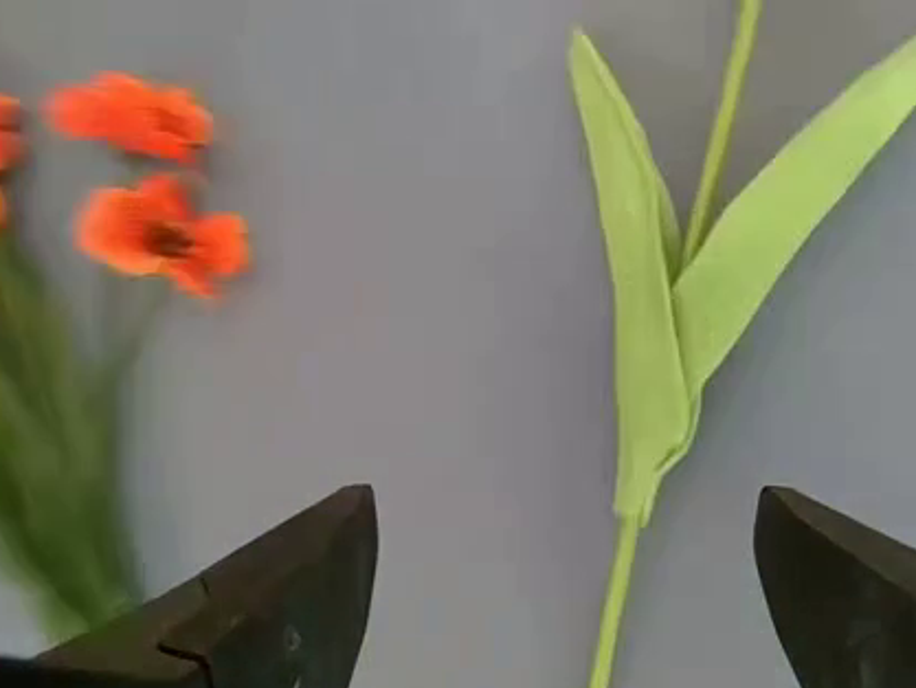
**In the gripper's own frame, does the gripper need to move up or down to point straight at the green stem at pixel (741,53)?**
up

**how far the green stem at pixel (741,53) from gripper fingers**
105 millimetres

